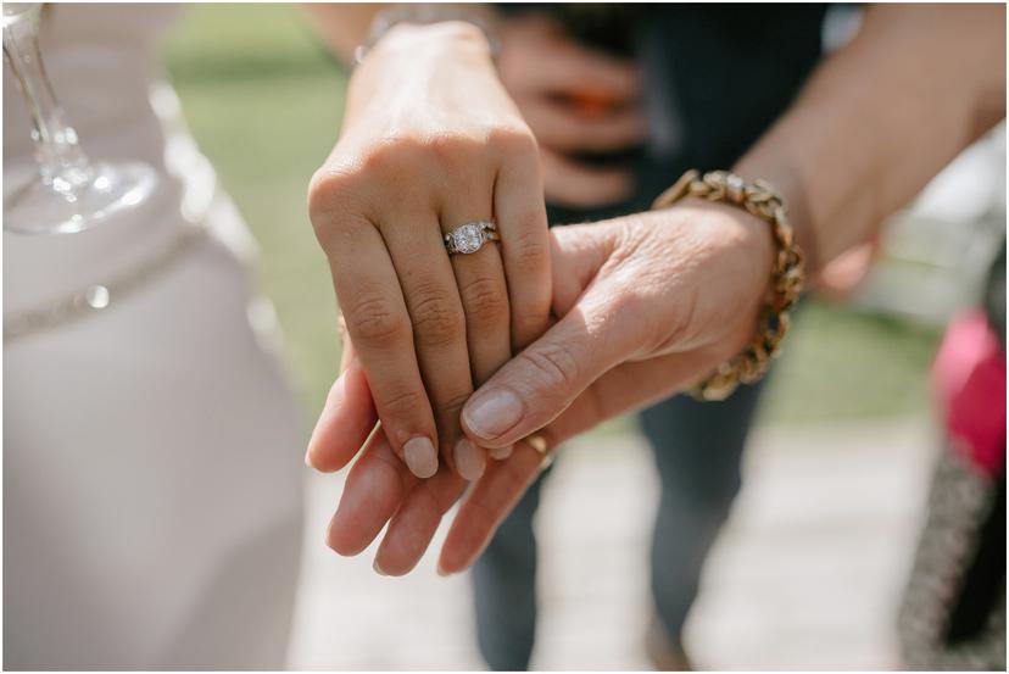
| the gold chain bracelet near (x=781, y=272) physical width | 0.070 m |
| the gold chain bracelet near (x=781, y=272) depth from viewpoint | 0.448 m |
